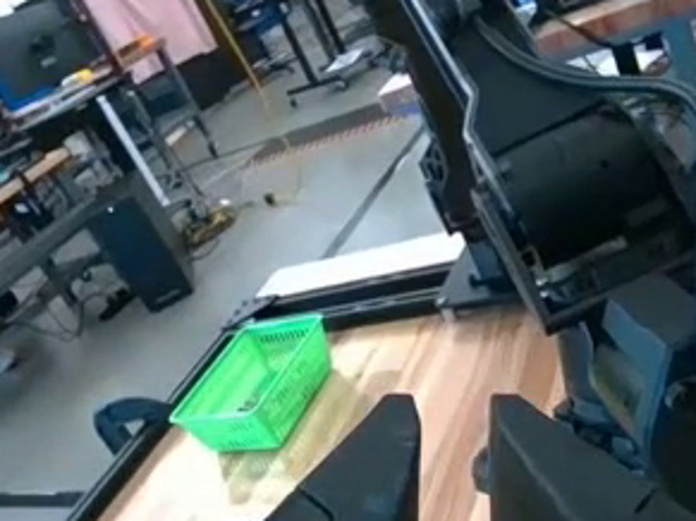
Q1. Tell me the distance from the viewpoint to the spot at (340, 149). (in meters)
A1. around 4.973 m

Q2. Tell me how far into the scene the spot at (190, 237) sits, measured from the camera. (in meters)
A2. around 4.657 m

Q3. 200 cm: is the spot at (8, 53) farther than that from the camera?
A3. yes

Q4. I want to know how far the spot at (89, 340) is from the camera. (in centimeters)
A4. around 400.4 cm

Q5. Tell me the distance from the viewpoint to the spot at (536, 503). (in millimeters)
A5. around 78 mm

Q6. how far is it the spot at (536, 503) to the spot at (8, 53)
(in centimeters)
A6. around 445.8 cm

